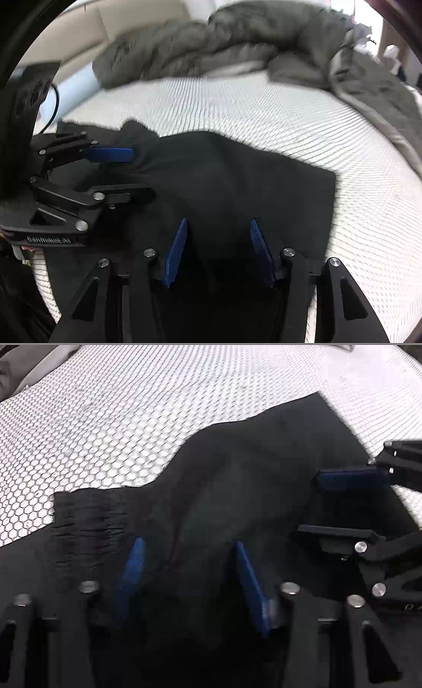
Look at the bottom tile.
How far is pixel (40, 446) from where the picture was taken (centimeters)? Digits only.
18.3
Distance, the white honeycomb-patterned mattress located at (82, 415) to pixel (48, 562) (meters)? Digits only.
0.177
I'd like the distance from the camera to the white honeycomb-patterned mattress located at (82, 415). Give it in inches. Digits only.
8.3
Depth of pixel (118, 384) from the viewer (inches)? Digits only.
9.5
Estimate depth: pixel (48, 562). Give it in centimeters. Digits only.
10.9
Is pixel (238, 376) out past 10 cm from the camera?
yes
